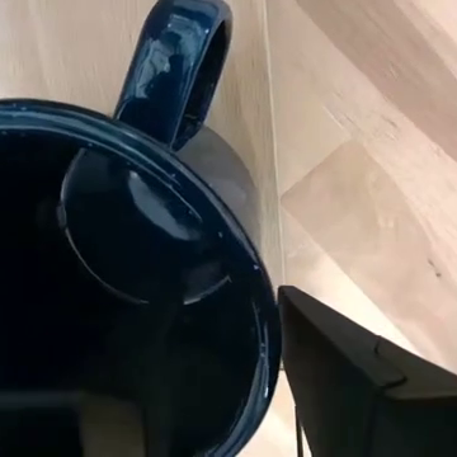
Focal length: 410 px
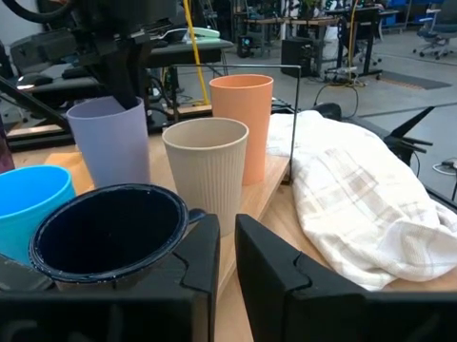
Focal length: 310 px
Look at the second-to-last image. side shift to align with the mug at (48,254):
left 6.4 cm
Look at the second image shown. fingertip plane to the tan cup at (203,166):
15.7 cm
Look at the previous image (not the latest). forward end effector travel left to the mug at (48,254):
3.8 cm
